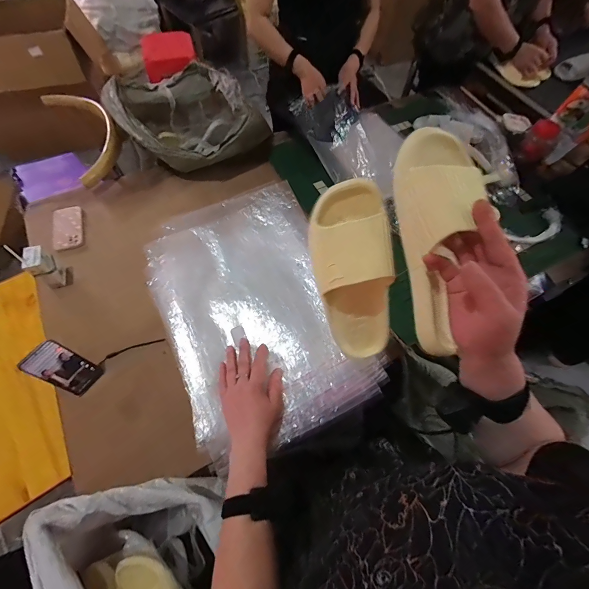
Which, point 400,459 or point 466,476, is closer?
point 466,476

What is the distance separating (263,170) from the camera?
3.816 ft

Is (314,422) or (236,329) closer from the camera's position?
(314,422)

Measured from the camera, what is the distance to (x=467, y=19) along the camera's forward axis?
4.113 feet

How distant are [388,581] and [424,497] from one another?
0.069m

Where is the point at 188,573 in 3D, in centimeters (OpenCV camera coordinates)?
(-20.1, 53.2, 57.5)

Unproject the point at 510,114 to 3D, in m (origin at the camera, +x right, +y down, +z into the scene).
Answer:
(1.004, -0.836, 1.402)

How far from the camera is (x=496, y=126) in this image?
133.9 centimetres

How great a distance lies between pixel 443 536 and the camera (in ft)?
0.756

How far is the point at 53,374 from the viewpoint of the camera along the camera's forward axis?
0.653m

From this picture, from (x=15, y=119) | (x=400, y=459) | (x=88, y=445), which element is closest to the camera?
(x=400, y=459)

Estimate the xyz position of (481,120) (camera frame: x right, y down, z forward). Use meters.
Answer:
(0.869, -0.806, 1.399)

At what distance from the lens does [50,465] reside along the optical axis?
67.9 centimetres

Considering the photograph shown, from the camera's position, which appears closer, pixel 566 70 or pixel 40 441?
pixel 40 441

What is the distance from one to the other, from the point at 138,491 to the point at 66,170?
4.290 feet

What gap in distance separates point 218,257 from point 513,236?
1043mm

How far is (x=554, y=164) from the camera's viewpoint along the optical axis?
1306 millimetres

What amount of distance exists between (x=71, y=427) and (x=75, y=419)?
0.017 meters

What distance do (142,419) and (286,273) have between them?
19.12 inches

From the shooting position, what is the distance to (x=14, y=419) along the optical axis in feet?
2.365

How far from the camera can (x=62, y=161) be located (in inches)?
51.01

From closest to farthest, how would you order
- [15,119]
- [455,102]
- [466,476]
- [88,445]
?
[466,476]
[88,445]
[455,102]
[15,119]

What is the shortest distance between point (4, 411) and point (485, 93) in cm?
219.4
